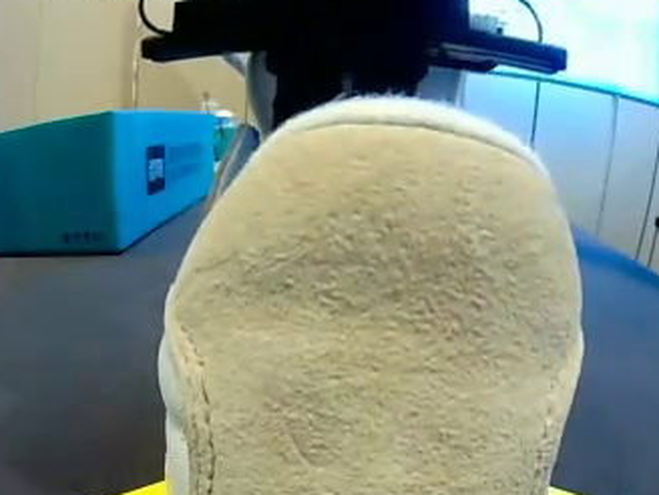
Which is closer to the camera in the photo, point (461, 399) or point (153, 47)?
point (461, 399)

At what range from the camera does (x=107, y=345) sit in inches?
8.75

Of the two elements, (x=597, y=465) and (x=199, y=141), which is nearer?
(x=597, y=465)

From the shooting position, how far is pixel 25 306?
265mm

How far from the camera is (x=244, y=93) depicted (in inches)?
95.41

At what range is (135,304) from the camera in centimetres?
27.7

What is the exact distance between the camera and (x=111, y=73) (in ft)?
7.889

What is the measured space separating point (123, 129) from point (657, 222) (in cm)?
248.7

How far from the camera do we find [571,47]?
135.7 centimetres

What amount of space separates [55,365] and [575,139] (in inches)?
91.92

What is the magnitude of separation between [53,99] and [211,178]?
2143 mm

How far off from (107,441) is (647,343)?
360 millimetres

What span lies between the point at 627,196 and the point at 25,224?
260.1 centimetres

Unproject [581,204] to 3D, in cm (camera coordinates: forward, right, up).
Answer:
(198.2, 132.9, 27.8)

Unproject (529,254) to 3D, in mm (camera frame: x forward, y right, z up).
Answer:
(55, 28, 0)

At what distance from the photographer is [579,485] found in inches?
5.12

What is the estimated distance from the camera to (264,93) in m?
0.133

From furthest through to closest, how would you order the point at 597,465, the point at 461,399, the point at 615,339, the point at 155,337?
the point at 615,339
the point at 155,337
the point at 597,465
the point at 461,399

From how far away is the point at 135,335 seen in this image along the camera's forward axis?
0.776ft

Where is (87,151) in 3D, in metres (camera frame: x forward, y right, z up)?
(0.355, -0.230, 0.100)

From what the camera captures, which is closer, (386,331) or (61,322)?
(386,331)

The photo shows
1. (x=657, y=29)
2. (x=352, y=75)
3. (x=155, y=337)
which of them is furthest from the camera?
(x=657, y=29)

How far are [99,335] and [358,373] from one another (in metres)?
0.235
